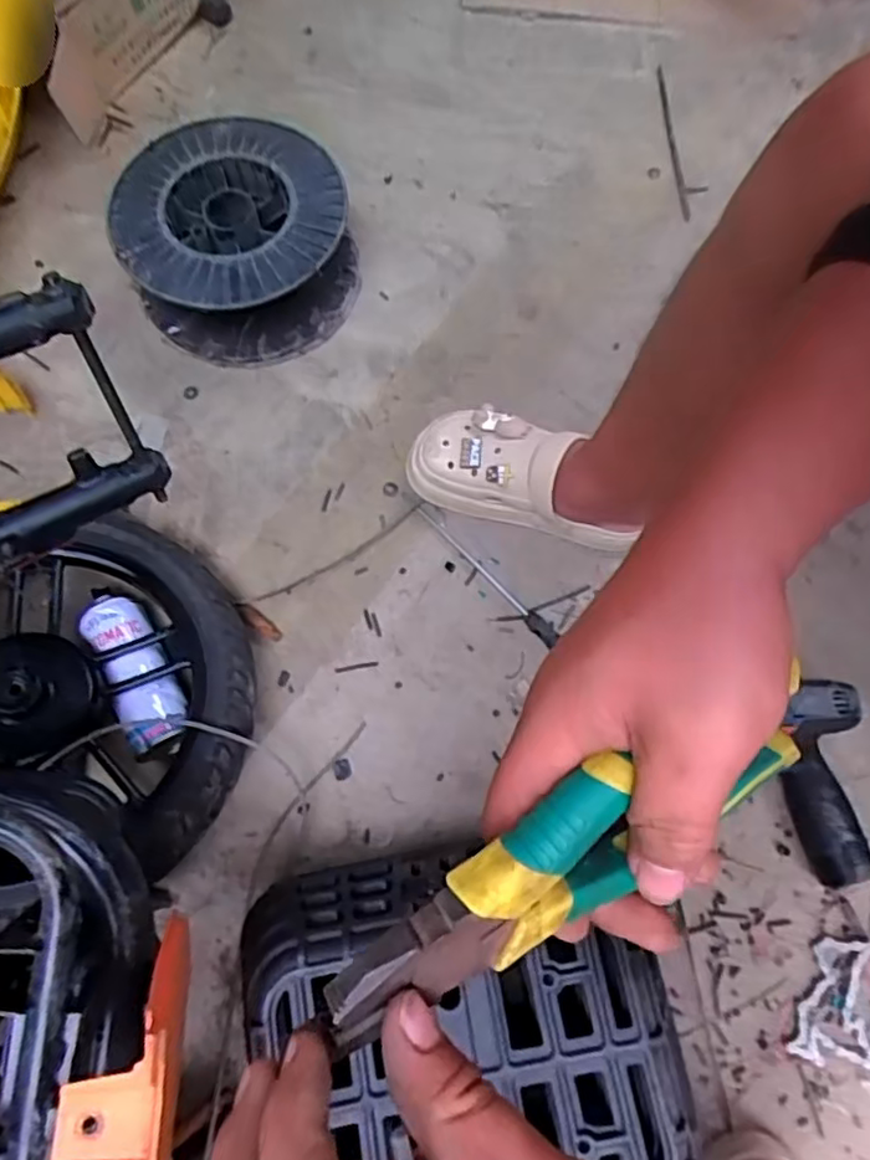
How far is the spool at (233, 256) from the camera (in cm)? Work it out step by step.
Endpoints: (109, 243), (356, 245)
Physical size ≈ 29.6 cm
Size in the image = √((356 − 109)² + (245 − 243)²) = 247 px
Focal length ≈ 730 px
Depth = focal length × physical size / size in the image = 730 × 29.6 / 247 = 87.5 cm
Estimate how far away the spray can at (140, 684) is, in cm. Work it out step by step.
Endpoints: (97, 591), (167, 743)
Physical size ≈ 16.9 cm
Size in the image = √((167 − 97)² + (743 − 591)²) = 167 px
Depth = focal length × physical size / size in the image = 730 × 16.9 / 167 = 73.9 cm
